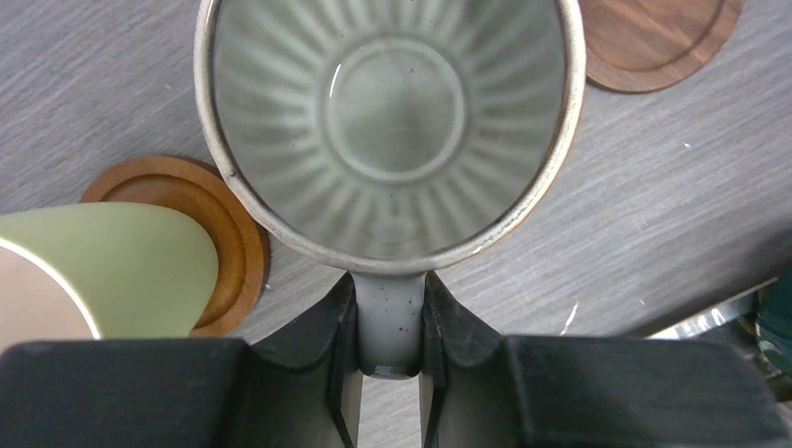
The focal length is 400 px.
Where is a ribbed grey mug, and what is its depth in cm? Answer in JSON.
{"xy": [388, 107], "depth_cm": 14.3}
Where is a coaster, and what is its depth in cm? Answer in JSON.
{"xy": [174, 182], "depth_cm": 21.4}
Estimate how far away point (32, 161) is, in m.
0.225
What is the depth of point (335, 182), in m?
0.137
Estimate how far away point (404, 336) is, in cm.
11.3
